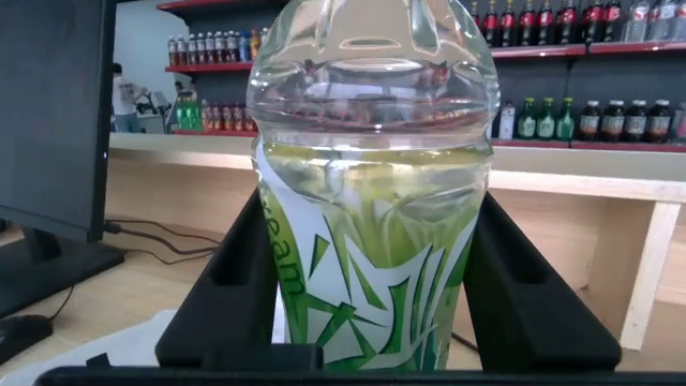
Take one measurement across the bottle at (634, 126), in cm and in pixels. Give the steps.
Real size ≈ 19.1 cm
Edge pixels: (632, 142), (639, 99)
Size in the image = √((639 - 632)² + (142 - 99)²) = 44 px
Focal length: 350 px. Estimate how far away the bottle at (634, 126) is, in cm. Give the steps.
Distance from the camera = focal length × real size / size in the image = 350 × 19.1 / 44 = 151.9 cm
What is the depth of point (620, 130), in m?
1.57
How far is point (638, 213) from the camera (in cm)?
32.7
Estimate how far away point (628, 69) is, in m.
1.65
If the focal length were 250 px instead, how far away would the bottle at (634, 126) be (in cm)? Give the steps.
Distance from the camera = focal length × real size / size in the image = 250 × 19.1 / 44 = 108.5 cm
